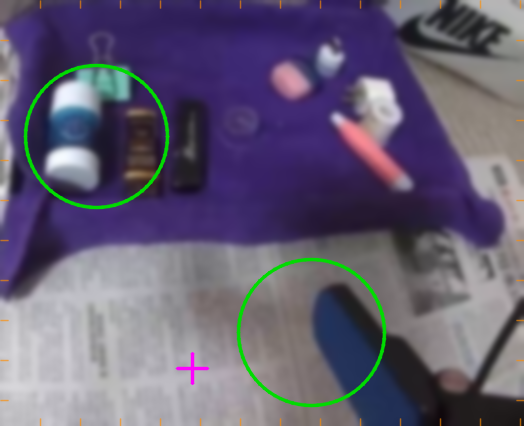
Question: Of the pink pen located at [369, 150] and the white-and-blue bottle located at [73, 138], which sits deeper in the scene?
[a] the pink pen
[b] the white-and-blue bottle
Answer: a

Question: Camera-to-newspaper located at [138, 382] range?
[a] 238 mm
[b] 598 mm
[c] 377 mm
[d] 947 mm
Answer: a

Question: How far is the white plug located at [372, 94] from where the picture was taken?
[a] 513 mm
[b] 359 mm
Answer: b

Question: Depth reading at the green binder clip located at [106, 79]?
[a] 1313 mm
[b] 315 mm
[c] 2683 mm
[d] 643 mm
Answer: b

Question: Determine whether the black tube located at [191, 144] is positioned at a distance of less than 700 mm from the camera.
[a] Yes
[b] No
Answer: a

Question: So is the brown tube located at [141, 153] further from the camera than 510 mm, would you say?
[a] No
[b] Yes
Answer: a

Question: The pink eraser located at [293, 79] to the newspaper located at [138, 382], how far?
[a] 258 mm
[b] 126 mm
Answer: a

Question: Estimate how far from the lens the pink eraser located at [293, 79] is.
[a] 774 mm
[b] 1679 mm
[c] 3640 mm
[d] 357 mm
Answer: d

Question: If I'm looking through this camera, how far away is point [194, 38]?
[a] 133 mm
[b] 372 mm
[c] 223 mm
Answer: b

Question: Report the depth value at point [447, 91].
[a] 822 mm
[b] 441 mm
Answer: b

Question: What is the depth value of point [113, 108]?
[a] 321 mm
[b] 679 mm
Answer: a

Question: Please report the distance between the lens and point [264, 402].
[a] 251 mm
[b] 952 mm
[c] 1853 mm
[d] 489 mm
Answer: a

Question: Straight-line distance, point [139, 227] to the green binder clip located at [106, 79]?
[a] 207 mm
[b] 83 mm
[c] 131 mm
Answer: c

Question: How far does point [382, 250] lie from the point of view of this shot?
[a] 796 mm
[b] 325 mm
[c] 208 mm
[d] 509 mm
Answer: b

